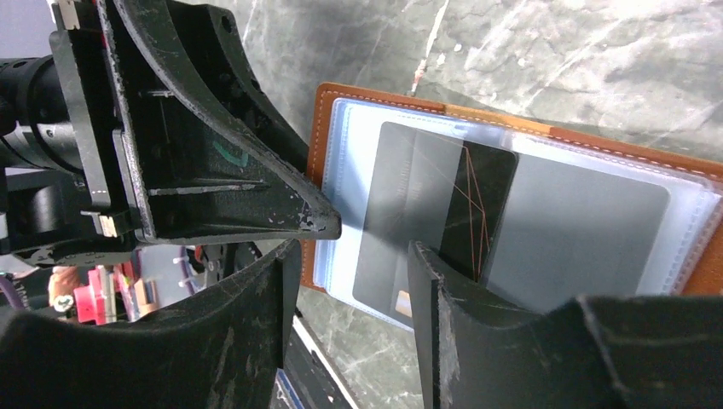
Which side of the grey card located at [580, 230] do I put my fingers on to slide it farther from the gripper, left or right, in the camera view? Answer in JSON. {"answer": "left"}
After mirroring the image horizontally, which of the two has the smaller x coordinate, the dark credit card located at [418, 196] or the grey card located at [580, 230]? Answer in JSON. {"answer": "the grey card"}
